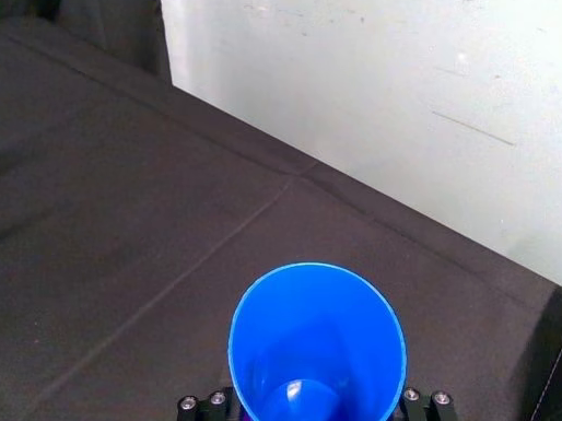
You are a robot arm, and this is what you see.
what is distance of the spot at pixel x=459, y=118 to the camera
~61.8 cm.
How much further from the camera does the spot at pixel x=511, y=190 appear to be than the spot at pixel x=522, y=358?
~31.0 cm.
Is the spot at pixel x=265, y=211 further away from the camera than the spot at pixel x=45, y=406? (yes/no)
Yes.
What's the straight distance from the spot at pixel x=164, y=317 over to the spot at pixel x=265, y=211?
~13.9 cm.
How far is the spot at pixel x=468, y=123 from me, looking through this camera?
~61.3 cm.
